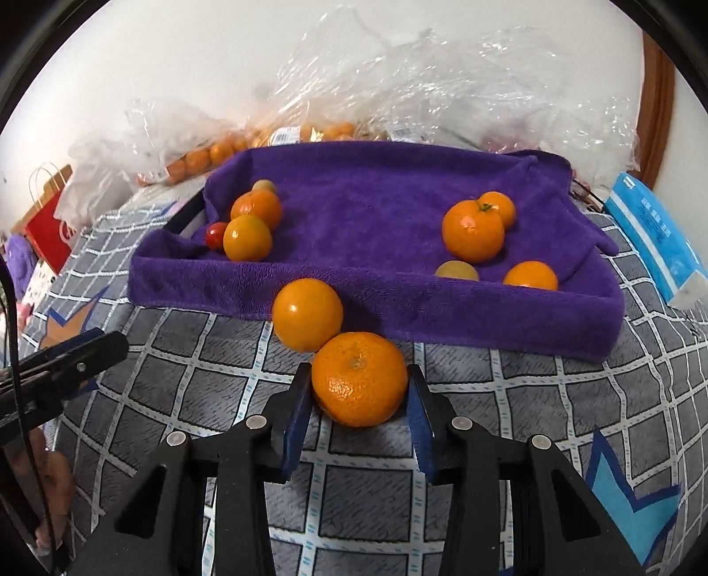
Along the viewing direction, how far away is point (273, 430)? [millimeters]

The camera is 73 mm from point (273, 430).

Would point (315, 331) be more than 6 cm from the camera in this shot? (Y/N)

Y.

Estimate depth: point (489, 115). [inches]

The depth is 8.9 in.

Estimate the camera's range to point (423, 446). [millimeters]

Approximately 77 mm.

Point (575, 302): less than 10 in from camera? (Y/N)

Y.

